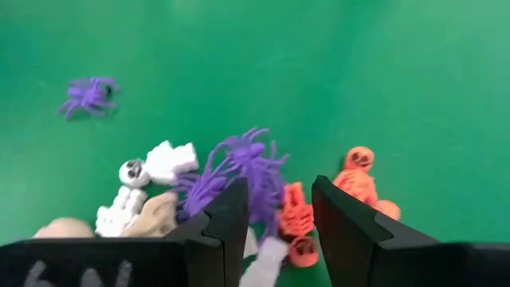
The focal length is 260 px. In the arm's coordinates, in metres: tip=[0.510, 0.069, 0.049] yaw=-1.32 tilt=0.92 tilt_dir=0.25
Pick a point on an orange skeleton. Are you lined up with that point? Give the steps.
Orange skeleton: pixel (295, 209)
Going straight down, the gripper lands at: (277, 200)
Error right in the image ~ 0.007 m
Error up in the image ~ -0.004 m
Image right, in the arm's axes = (cos(yaw), sin(yaw)) = (cos(-1.32), sin(-1.32)) = (0.248, -0.969)
Image up, in the arm's axes = (-sin(yaw), cos(yaw)) = (0.969, 0.248)
Move = error right * image right + error up * image up = 0.007 * (0.248, -0.969) + (-0.004) * (0.969, 0.248) = (-0.002, -0.008) m
New position = tip + move = (0.510, 0.069) + (-0.002, -0.008) = (0.508, 0.061) m
Length of the move = sqrt((-0.002)**2 + (-0.008)**2) = 0.008 m
Lined up (within 0.02 m)? 0.008 < 0.02, so yes
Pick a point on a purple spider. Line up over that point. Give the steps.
Purple spider: pixel (252, 150)
Going straight down, the gripper lands at: (277, 200)
Error right in the image ~ -0.013 m
Error up in the image ~ 0.027 m
Image right, in the arm's axes = (cos(yaw), sin(yaw)) = (cos(-1.32), sin(-1.32)) = (0.248, -0.969)
Image up, in the arm's axes = (-sin(yaw), cos(yaw)) = (0.969, 0.248)
Move = error right * image right + error up * image up = -0.013 * (0.248, -0.969) + 0.027 * (0.969, 0.248) = (0.023, 0.019) m
New position = tip + move = (0.510, 0.069) + (0.023, 0.019) = (0.533, 0.088) m
Length of the move = sqrt(0.023**2 + 0.019**2) = 0.030 m
Lined up already (within 0.02 m)? 0.030 >= 0.02, so no
